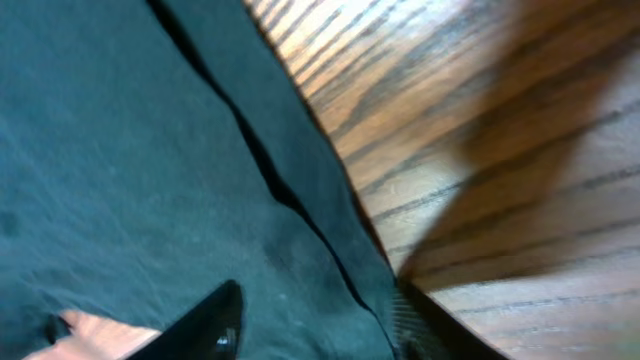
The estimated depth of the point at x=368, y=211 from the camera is 8 cm.
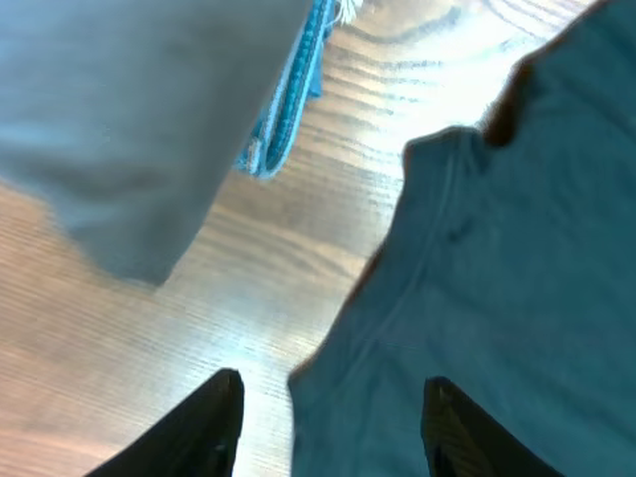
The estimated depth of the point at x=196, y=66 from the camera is 11 cm.
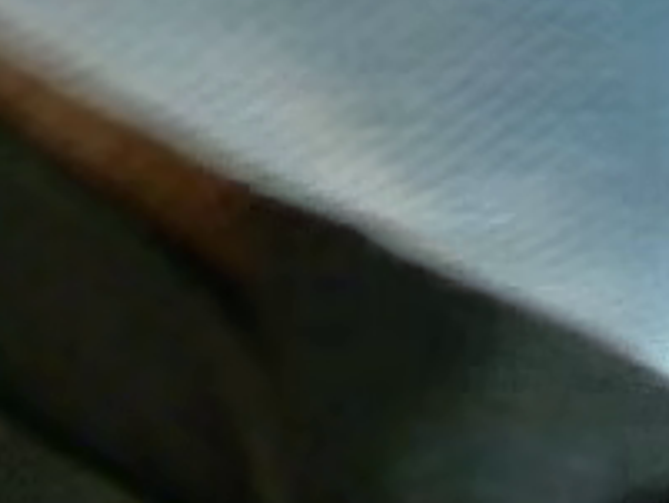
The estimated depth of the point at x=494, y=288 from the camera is 9 cm.
